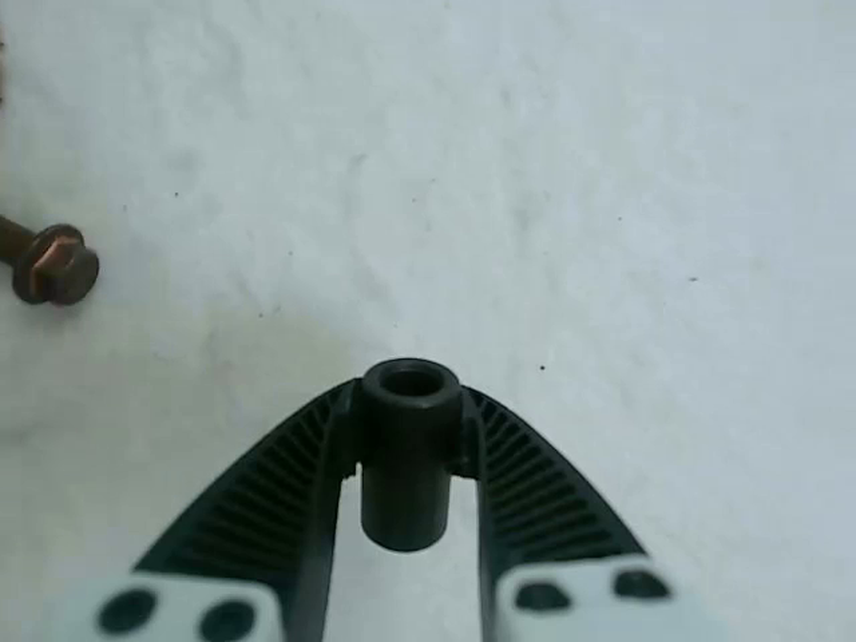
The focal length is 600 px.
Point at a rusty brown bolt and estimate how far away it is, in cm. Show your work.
Pixel: (55, 268)
Edges: (46, 302), (50, 227)
Span in pixels = sqrt((50 - 46)**2 + (302 - 227)**2) = 75 px
Actual span ~ 1.9 cm
Distance from the camera = focal length * actual span / span in pixels = 600 * 1.9 / 75 = 15.2 cm
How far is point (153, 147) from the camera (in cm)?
15.9
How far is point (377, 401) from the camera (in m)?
0.116
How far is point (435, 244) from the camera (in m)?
0.164
